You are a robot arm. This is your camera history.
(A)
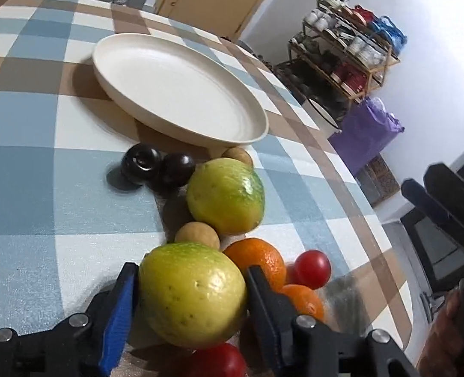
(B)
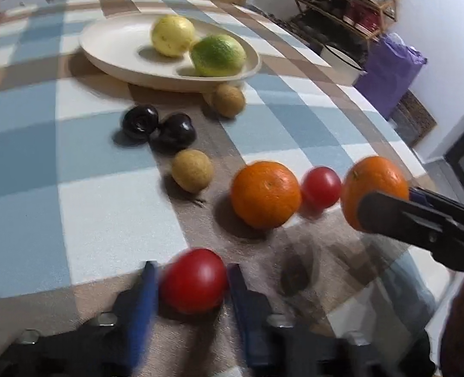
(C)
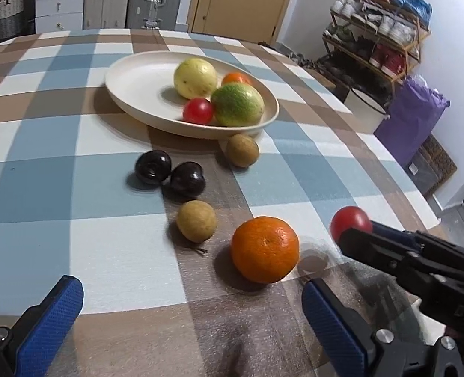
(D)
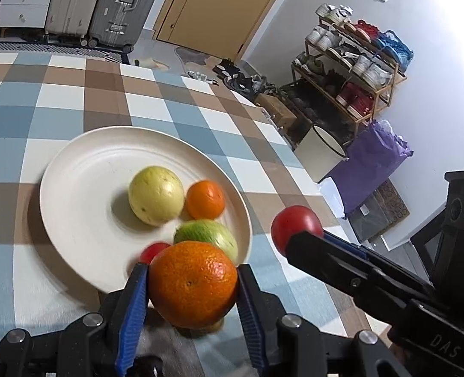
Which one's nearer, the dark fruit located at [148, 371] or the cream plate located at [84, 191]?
The dark fruit.
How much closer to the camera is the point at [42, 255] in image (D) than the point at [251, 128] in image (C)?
8cm.
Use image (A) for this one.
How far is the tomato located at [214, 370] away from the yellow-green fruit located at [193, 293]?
Approximately 4cm.
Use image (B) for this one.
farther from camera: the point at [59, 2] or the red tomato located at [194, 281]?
The point at [59, 2].
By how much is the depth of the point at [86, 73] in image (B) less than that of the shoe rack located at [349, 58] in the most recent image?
110cm.
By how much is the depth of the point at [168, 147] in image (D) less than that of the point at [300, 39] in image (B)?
117cm.
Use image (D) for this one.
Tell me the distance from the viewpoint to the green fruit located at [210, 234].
Approximately 20cm.
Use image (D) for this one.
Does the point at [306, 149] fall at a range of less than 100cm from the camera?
Nope.
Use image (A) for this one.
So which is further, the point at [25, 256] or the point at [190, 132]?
The point at [190, 132].
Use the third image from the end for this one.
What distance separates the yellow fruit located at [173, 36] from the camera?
Approximately 23cm.
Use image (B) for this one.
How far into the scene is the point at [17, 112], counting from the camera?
Approximately 15cm.
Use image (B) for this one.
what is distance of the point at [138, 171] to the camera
Approximately 16cm.
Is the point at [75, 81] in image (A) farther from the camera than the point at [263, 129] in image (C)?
Nope.
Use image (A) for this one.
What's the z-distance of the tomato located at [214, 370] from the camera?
Approximately 9cm.
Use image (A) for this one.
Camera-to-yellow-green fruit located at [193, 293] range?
Approximately 9cm.
